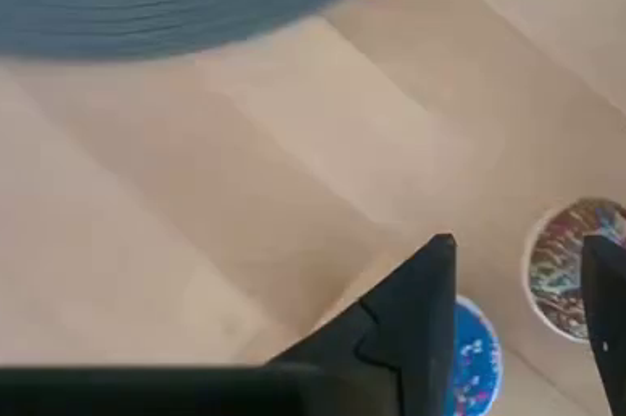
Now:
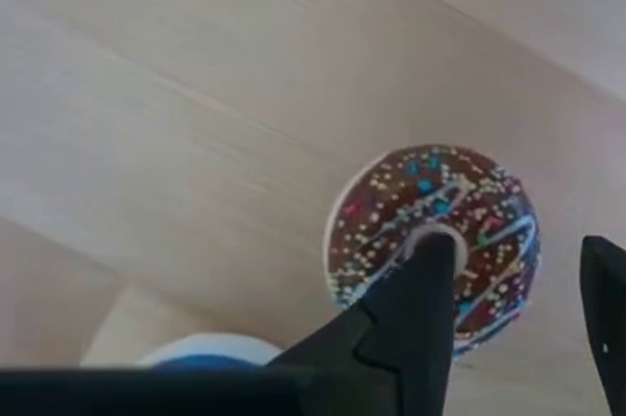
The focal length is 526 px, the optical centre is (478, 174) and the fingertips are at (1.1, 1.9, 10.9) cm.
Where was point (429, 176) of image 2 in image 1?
[608, 216]
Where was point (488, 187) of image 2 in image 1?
out of view
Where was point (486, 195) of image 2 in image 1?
out of view
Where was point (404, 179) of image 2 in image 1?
[591, 215]
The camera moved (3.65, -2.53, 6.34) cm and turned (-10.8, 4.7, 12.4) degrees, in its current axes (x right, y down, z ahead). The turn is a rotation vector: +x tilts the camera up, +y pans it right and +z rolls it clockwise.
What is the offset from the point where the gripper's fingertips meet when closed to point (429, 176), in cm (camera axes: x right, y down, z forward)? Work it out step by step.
Same point in image 1: (608, 216)
Lens distortion: small
With the camera's turn undone = (608, 216) rotated by (10.8, -4.7, -12.4) degrees = (559, 93)
Parallax in x = 559 - 429 = 130 px
Pixels from centre = 559 - 478 = 81 px
Depth = (focal length * move right - pixels from centre * move ahead) / parallax = (526 * 3.65 - 81 * 6.34) / 130 = (1919.9 - 513.54) / 130 = 1406.36 / 130 = 10.8 cm
Right of the camera = (x - centre x) * depth / focal length = (429 - 478) * 10.8 / 526 = -1.0 cm
Down from the camera = (y - centre y) * depth / focal length = (176 - 174) * 10.8 / 526 = 0.0 cm
From the fingertips = (right, down, depth) - fingertips = (-1.0, 0.0, 10.8) - (1.1, 1.9, 10.9) = (-2.1, -1.9, -0.1) cm
Would closing now pinch that exact spot? maybe
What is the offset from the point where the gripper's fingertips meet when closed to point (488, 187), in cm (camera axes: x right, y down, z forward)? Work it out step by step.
Same point in image 1: out of view, so can't triangulate
Depth ≈ 10.9 cm
Right of the camera = (x - centre x) * depth / focal length = (488 - 478) * 10.9 / 526 = 0.2 cm
Down from the camera = (y - centre y) * depth / focal length = (187 - 174) * 10.9 / 526 = 0.3 cm
From the fingertips = (right, down, depth) - fingertips = (0.2, 0.3, 10.9) - (1.1, 1.9, 10.9) = (-0.9, -1.6, 0.0) cm
Would closing now pinch that exact spot? maybe
